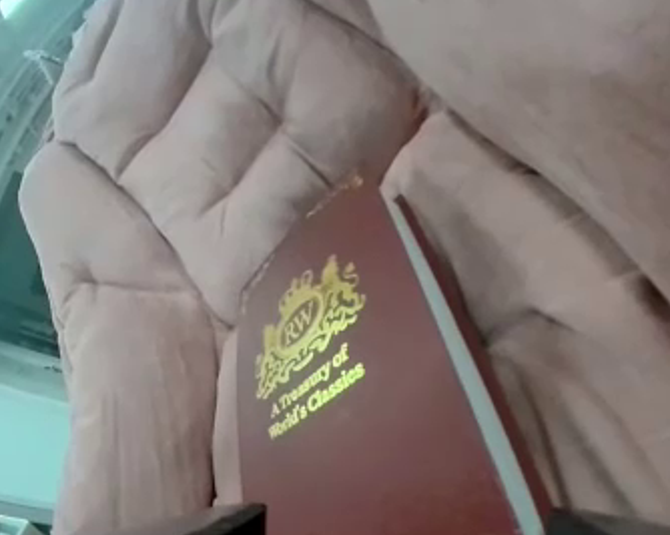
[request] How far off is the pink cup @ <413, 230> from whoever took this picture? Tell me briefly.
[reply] I don't see the pink cup anywhere in the frame.
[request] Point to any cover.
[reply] <366, 441>
